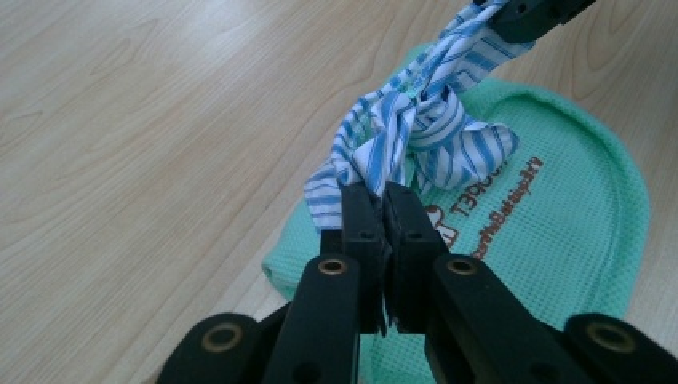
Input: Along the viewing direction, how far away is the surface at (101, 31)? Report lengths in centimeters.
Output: I'd estimate 24.6 centimeters.
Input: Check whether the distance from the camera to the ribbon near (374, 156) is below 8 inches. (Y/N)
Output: Y
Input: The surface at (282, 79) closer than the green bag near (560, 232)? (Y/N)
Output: N
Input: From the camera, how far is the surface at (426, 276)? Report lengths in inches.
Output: The surface at (426, 276) sits about 2.9 inches away.
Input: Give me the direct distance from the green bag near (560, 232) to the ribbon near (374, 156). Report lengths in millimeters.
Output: Straight line: 136 millimeters.
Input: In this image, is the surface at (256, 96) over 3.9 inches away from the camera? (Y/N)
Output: Y
